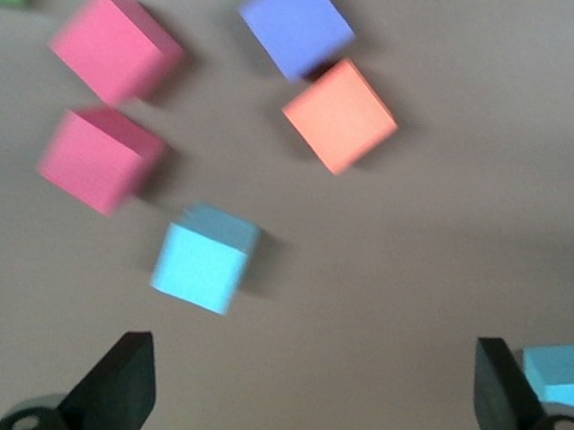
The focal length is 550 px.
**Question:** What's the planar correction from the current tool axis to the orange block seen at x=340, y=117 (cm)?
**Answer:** right 0.3 cm, then up 7.1 cm

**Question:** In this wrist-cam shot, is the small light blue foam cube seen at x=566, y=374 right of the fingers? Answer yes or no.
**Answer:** yes

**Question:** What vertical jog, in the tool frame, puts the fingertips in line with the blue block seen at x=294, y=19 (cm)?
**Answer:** up 14.3 cm

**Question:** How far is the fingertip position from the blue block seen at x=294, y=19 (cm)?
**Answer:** 28.7 cm

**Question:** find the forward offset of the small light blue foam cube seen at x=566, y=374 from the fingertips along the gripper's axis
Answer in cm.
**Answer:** 29.3 cm

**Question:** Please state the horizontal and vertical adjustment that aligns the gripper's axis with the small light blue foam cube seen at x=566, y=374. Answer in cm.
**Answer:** right 19.7 cm, then down 15.1 cm

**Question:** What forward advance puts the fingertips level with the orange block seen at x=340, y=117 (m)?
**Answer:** 0.255 m

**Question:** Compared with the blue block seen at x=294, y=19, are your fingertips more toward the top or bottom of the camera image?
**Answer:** bottom

